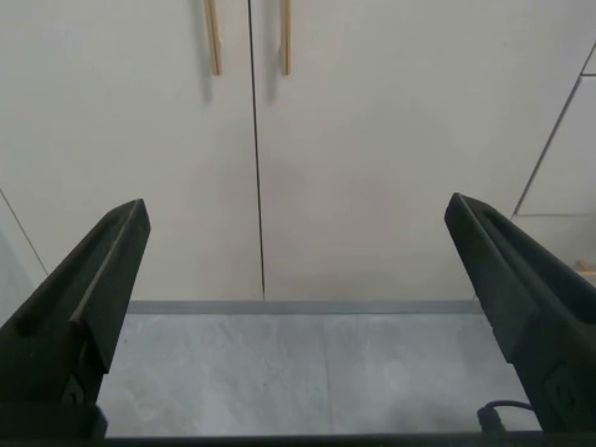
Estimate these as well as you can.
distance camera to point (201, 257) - 67 cm
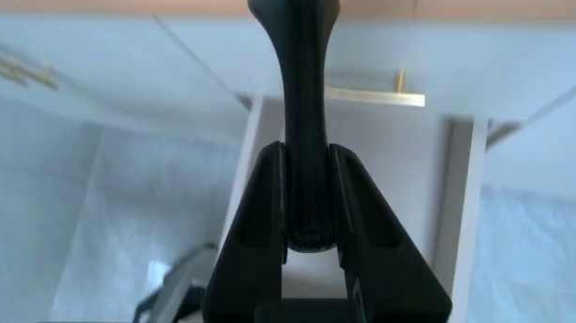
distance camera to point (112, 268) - 112 cm
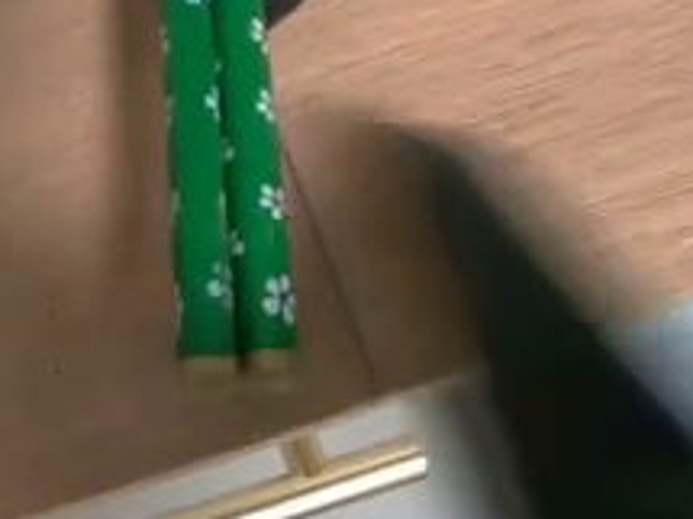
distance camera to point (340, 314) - 15 cm
